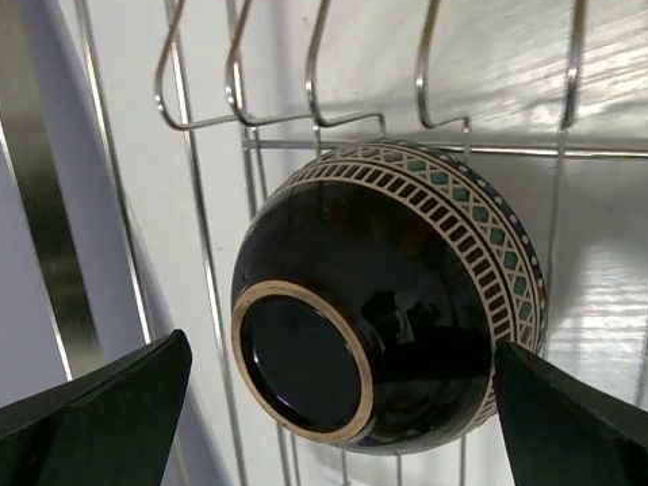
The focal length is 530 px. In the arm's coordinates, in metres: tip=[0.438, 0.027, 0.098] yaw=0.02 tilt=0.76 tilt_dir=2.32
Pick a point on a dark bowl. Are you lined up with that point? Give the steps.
Dark bowl: pixel (390, 298)
Spot straight below the gripper: (341, 350)
Offset right in the picture ≈ 0.011 m
Offset up in the picture ≈ 0.016 m
Picture right, in the arm's axes = (cos(yaw), sin(yaw)) = (cos(0.02), sin(0.02)) = (1.000, 0.020)
Picture up, in the arm's axes = (-sin(yaw), cos(yaw)) = (-0.020, 1.000)
Move = offset right * picture right + offset up * picture up = 0.011 * (1.000, 0.020) + 0.016 * (-0.020, 1.000) = (0.011, 0.016) m
Goal = tip + move = (0.438, 0.027) + (0.011, 0.016) = (0.449, 0.043) m
Distance to move = sqrt(0.011^2 + 0.016^2) = 0.019 m
Lined up (within 0.02 m)? 0.019 < 0.02, so yes
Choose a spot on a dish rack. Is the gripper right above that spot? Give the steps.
Dish rack: pixel (337, 123)
Spot straight below the gripper: (341, 350)
Offset right in the picture ≈ -0.061 m
Offset up in the picture ≈ 0.057 m
Picture right, in the arm's axes = (cos(yaw), sin(yaw)) = (cos(0.02), sin(0.02)) = (1.000, 0.020)
Picture up, in the arm's axes = (-sin(yaw), cos(yaw)) = (-0.020, 1.000)
Move = offset right * picture right + offset up * picture up = -0.061 * (1.000, 0.020) + 0.057 * (-0.020, 1.000) = (-0.062, 0.056) m
Goal = tip + move = (0.438, 0.027) + (-0.062, 0.056) = (0.376, 0.083) m
Distance to move = sqrt((-0.062)^2 + 0.056^2) = 0.084 m
Lined up (within 0.02 m)? 0.084 >= 0.02, so no
